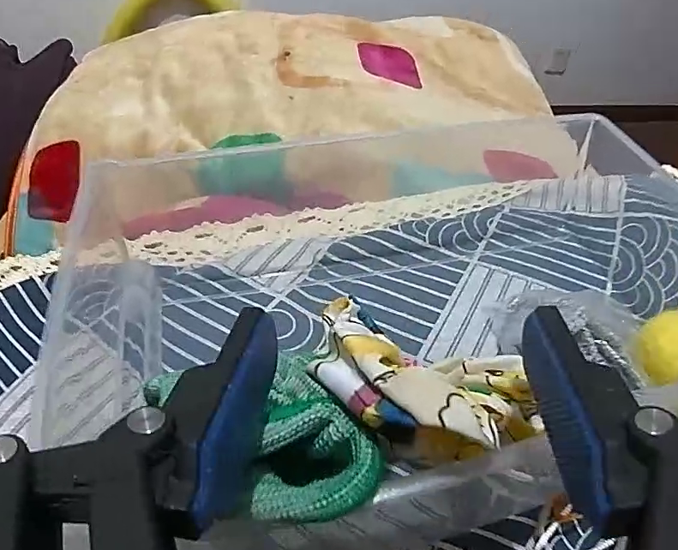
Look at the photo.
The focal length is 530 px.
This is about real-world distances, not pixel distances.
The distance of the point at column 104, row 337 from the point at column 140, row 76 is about 51 cm.
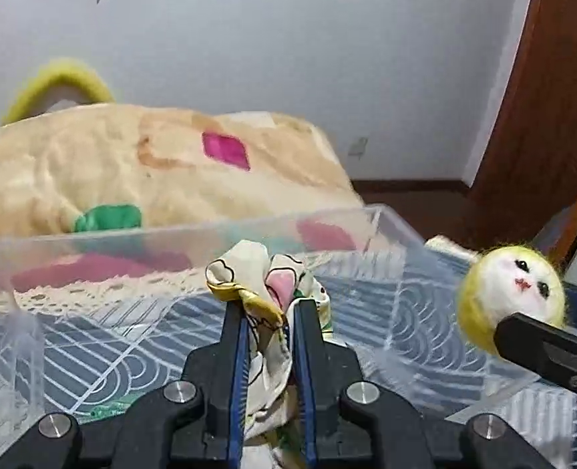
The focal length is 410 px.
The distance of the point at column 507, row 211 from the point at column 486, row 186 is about 22 cm.
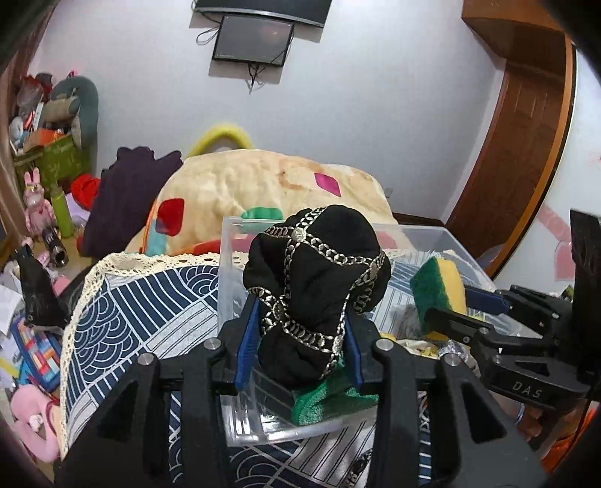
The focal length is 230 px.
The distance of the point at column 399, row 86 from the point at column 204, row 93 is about 127 cm.
